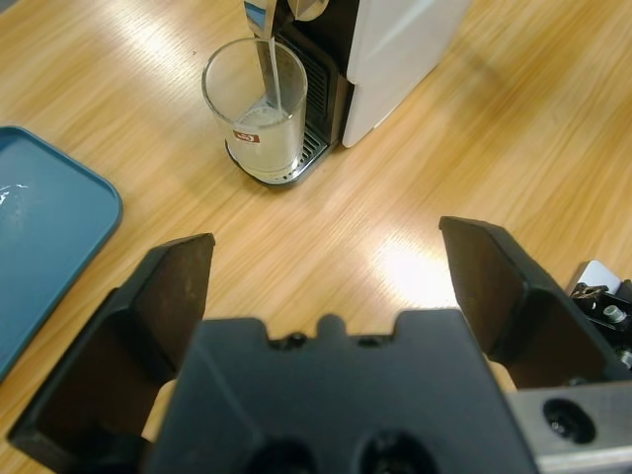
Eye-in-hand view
Depth of the spot at pixel 352,182 from the viewer? Use a full sentence. -> The spot at pixel 352,182 sits 30.9 centimetres from the camera.
Find the distance between the white coffee machine @ 395,50 and the camera. Use a full sentence. -> Looking through the camera, the white coffee machine @ 395,50 is about 21.5 centimetres away.
Between the spot at pixel 186,56 and the teal tray @ 39,257, which is at greater depth? Use a full sentence. -> Between the spot at pixel 186,56 and the teal tray @ 39,257, the greater distance from the camera belongs to the spot at pixel 186,56.
Which one's nearer, the spot at pixel 422,46 or the spot at pixel 618,109? Use a full sentence. -> Looking at the spot at pixel 422,46 and the spot at pixel 618,109, what sits nearer the lens is the spot at pixel 422,46.
Tell me how far into the scene the spot at pixel 93,421 sits, measured from the camera. Use a full sentence. -> The distance between the camera and the spot at pixel 93,421 comes out to 6.3 centimetres.
